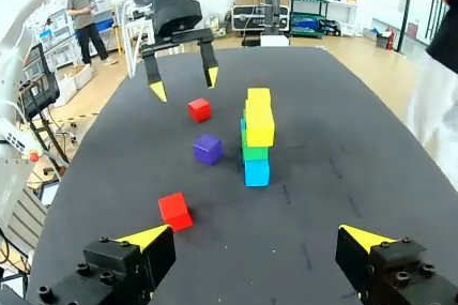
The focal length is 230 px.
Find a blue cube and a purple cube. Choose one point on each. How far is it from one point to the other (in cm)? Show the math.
Blue cube: pixel (258, 170), depth ~ 28.6 cm
Purple cube: pixel (208, 147), depth ~ 31.1 cm
Difference across the image ~ 7.7 cm
Depth difference = 31.1 - 28.6 = 2.5 cm
Straight-line distance = sqrt(difference across the image**2 + depth difference**2) = sqrt(7.7**2 + 2.5**2) = 8.1 cm
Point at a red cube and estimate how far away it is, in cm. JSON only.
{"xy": [172, 206], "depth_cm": 23.5}
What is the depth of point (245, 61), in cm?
63.6
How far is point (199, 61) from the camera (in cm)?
63.7
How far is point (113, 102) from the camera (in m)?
0.470
